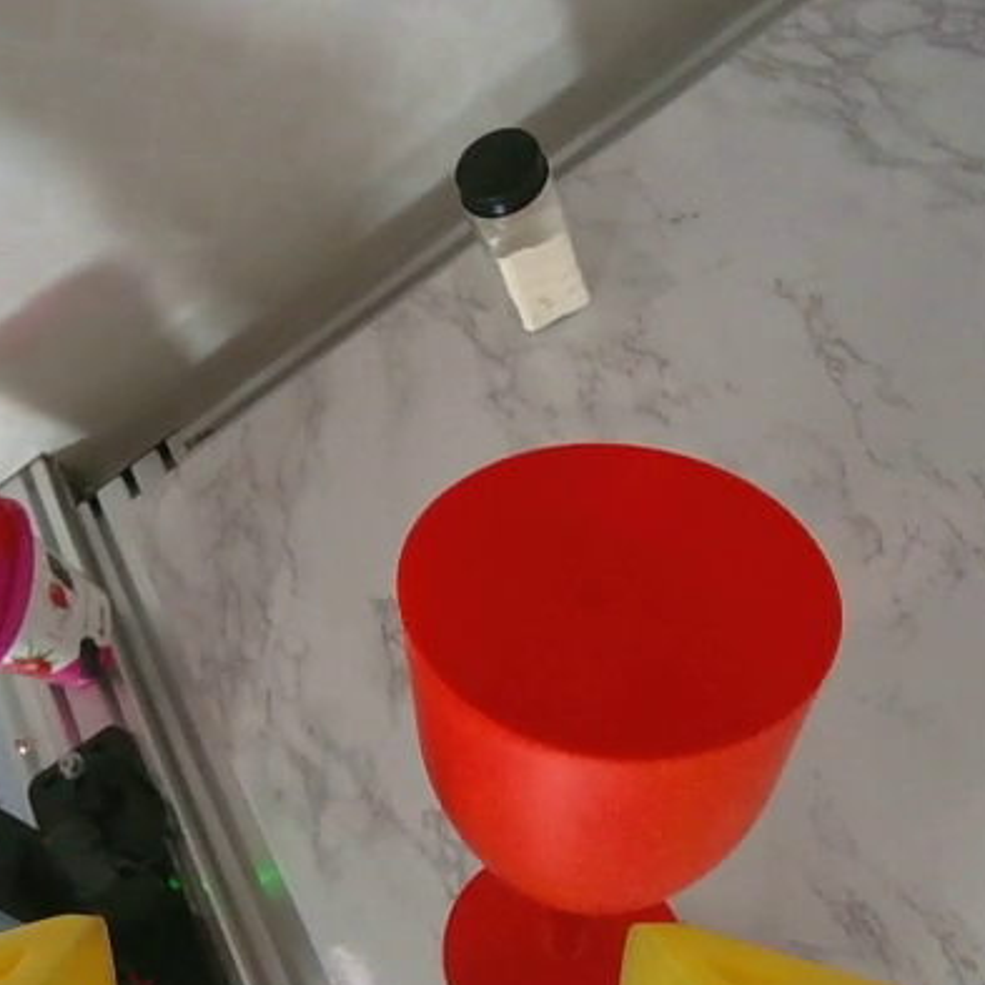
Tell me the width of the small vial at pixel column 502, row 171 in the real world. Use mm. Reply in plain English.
39 mm
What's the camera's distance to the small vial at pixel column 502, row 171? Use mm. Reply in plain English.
Somewhere near 464 mm.
